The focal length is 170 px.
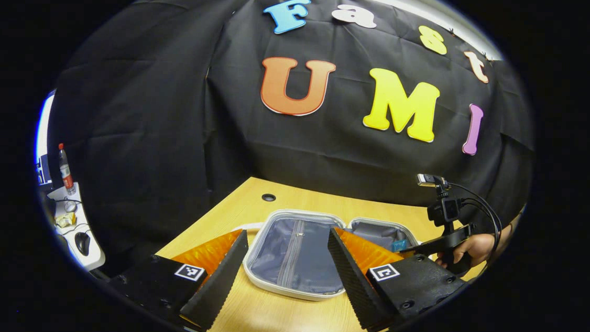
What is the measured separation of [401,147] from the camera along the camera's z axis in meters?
0.580

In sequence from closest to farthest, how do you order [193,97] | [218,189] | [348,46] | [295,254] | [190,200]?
1. [295,254]
2. [348,46]
3. [193,97]
4. [190,200]
5. [218,189]

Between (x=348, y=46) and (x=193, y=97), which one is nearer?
(x=348, y=46)

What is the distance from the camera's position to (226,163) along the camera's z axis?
2.458ft

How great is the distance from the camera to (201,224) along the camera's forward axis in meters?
0.376

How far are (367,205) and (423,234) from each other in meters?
0.291

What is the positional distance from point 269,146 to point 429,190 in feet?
2.654

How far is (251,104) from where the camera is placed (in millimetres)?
657

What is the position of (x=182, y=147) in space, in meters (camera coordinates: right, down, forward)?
(-0.489, -0.089, 0.597)

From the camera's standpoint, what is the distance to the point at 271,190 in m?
0.658

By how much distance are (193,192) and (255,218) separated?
42.0 centimetres

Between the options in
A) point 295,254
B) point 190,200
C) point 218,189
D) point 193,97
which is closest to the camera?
point 295,254

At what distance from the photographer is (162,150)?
0.526 meters

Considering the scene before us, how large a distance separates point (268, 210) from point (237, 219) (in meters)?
0.116

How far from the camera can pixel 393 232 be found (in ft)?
1.368

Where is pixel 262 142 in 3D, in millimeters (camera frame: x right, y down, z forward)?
(-143, -114, 709)

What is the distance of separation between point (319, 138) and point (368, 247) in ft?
1.926

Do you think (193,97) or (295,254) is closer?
(295,254)

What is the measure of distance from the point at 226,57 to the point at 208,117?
1.126ft

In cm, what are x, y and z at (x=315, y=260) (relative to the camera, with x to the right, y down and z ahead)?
(4.3, 22.7, 29.6)

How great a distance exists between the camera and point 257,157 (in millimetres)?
735

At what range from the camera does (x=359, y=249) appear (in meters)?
0.100

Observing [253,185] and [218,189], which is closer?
[253,185]
